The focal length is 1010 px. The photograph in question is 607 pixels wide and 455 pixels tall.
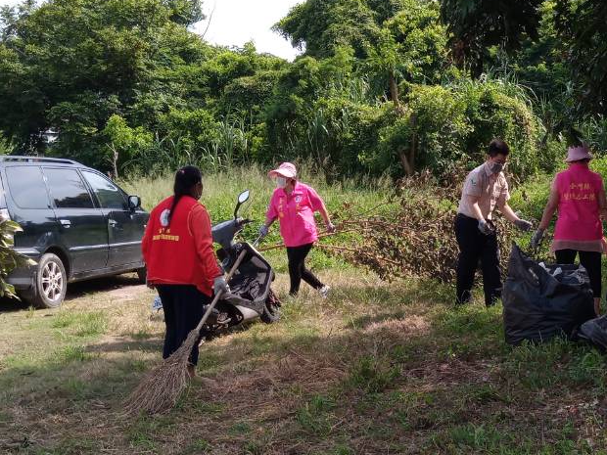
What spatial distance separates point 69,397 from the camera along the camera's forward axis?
7646 mm

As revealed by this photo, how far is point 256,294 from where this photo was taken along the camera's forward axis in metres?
9.75

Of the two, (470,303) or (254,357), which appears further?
(470,303)

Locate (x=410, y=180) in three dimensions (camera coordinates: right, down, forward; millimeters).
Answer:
(1527, -664, 14281)

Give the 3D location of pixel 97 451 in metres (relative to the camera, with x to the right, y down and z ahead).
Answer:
(-1.26, 1.38, 6.33)

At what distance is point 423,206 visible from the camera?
11800mm

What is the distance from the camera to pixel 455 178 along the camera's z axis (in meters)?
14.5

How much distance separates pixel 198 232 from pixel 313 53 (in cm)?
2135

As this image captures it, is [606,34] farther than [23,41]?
No

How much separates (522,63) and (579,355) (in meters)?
17.8

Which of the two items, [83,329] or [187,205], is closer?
[187,205]

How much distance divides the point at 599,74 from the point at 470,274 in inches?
104

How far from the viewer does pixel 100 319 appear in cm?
1076

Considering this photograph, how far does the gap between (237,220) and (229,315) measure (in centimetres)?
106

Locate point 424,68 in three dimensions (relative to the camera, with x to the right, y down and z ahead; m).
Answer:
(2.76, -3.61, 22.99)

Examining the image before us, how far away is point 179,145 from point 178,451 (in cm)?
1892

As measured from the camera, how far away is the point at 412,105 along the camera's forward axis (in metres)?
19.6

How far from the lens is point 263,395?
7.40m

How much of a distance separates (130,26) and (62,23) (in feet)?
5.73

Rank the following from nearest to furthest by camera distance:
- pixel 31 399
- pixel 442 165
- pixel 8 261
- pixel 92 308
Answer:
pixel 31 399 < pixel 8 261 < pixel 92 308 < pixel 442 165

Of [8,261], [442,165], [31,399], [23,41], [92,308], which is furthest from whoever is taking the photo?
[23,41]

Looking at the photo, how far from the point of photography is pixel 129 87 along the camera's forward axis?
2759cm

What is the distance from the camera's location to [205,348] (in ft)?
29.6
